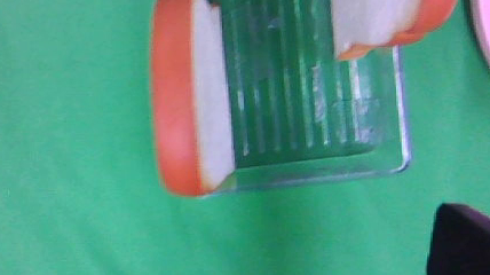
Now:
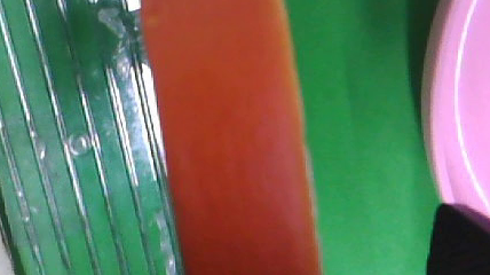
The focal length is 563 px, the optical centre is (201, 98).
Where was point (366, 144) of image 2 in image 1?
[437, 32]
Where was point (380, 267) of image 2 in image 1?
[447, 112]
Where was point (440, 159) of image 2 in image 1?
[483, 17]
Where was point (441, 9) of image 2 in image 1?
out of view
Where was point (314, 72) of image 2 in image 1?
out of view
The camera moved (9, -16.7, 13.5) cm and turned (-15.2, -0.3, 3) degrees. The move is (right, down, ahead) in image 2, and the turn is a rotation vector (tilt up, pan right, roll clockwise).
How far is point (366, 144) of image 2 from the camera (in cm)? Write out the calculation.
Same point in image 1: (437, 32)
Lens distortion: small
Without the rotation = (437, 32) rotated by (15.2, 0.3, -3) degrees = (450, -142)
Shift in y = -142 − 144 = -286 px
Pixels from centre = -142 − 98 = -240 px
Depth = (focal length × move down − pixels from centre × move ahead) / shift = (563 × (-16.7) − (-240) × 13.5) / (-286) = (-9402.1 − (-3240)) / (-286) = -6162.1 / (-286) = 21.5 cm
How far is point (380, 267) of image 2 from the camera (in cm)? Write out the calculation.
Same point in image 1: (447, 112)
Lens distortion: small
Without the rotation = (447, 112) rotated by (15.2, 0.3, -3) degrees = (455, -54)
Shift in y = -54 − 267 = -321 px
Pixels from centre = -54 − 98 = -152 px
Depth = (focal length × move down − pixels from centre × move ahead) / shift = (563 × (-16.7) − (-152) × 13.5) / (-321) = (-9402.1 − (-2052)) / (-321) = -7350.1 / (-321) = 22.9 cm
